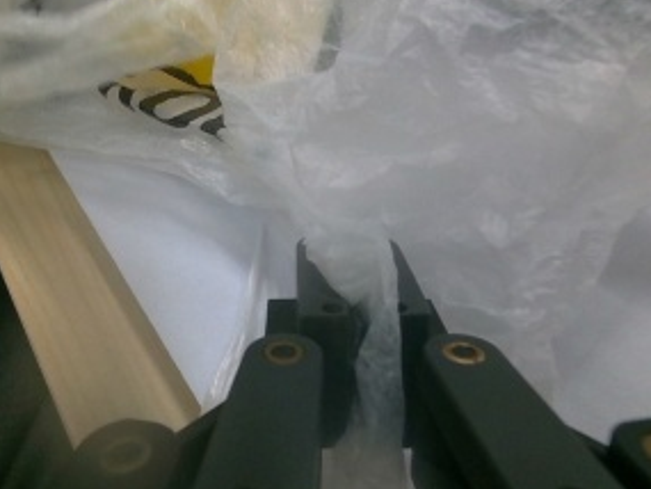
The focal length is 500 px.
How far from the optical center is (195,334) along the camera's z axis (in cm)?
12.7

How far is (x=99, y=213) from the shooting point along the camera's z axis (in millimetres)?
162

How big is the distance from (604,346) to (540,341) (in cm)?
1.3

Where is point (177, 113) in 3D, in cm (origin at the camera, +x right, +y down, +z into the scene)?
(-5.6, -4.9, 18.2)

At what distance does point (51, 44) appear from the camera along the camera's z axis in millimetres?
179

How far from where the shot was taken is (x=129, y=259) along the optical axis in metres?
0.151

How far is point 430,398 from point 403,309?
0.063 ft

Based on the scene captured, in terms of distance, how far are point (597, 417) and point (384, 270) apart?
52 millimetres

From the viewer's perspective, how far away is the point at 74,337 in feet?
0.446

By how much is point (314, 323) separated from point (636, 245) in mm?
108

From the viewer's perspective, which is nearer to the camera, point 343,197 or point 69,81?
point 343,197

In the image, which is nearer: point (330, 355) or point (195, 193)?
point (330, 355)

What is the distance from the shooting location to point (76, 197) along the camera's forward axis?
0.545ft

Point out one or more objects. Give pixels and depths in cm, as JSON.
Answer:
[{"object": "table", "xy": [60, 300], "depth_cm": 14.2}, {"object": "bag", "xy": [375, 300], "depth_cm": 8.8}]

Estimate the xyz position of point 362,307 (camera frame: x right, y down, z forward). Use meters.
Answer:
(0.006, 0.011, 0.089)

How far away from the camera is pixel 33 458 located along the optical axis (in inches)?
7.72

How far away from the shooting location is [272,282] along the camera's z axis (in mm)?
137

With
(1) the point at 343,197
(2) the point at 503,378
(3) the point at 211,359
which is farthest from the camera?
(1) the point at 343,197
